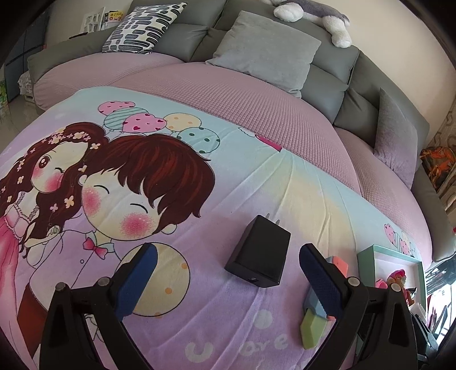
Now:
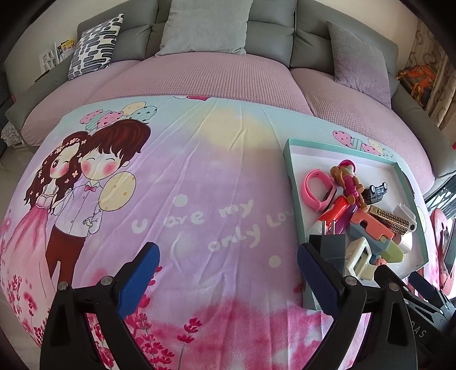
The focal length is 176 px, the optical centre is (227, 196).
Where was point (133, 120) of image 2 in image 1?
[183, 144]
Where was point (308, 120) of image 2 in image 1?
[369, 210]
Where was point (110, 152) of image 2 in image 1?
[139, 192]
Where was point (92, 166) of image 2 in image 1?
[102, 204]
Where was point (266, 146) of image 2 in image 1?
[346, 245]
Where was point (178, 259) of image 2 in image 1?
out of view
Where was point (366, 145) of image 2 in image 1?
[402, 240]
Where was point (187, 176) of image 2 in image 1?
hidden
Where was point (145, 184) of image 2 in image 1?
[209, 284]
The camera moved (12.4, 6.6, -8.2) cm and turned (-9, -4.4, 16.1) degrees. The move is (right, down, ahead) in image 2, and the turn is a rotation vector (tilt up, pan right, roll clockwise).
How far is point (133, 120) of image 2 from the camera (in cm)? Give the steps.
Match in image 1: (183, 144)
Lens distortion: too large to triangulate
Estimated depth ≈ 28.2 cm
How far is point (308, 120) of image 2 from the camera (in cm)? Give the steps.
Match in image 1: (369, 210)
Lens distortion: too large to triangulate
Estimated depth ≈ 32.1 cm
